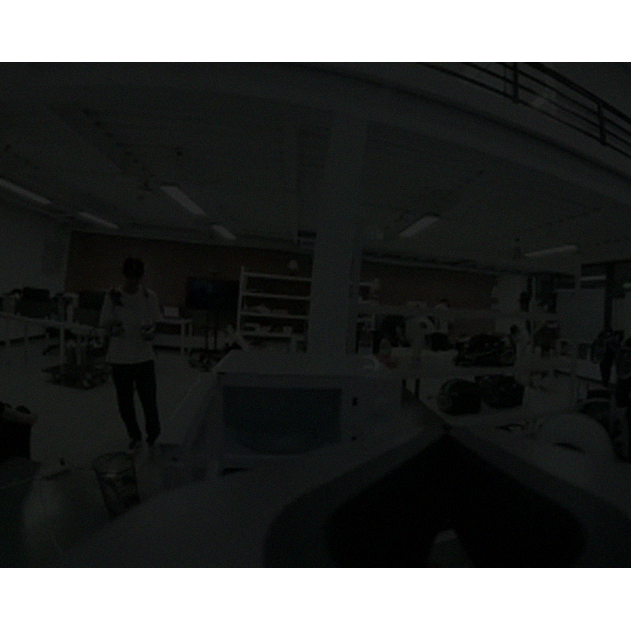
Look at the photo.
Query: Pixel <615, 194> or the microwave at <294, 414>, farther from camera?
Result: pixel <615, 194>
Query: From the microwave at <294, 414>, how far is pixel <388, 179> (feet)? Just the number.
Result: 9.8
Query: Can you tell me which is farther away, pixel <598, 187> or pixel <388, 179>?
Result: pixel <388, 179>
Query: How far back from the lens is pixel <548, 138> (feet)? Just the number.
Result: 5.5
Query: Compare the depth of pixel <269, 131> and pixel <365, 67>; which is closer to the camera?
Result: pixel <365, 67>
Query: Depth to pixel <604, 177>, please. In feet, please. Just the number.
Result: 6.0
